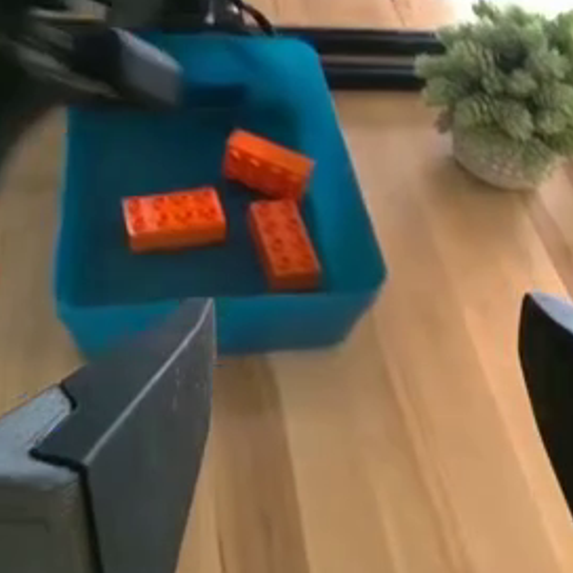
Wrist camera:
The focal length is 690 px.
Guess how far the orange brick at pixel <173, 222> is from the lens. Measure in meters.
0.46
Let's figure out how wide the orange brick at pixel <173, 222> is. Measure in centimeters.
4
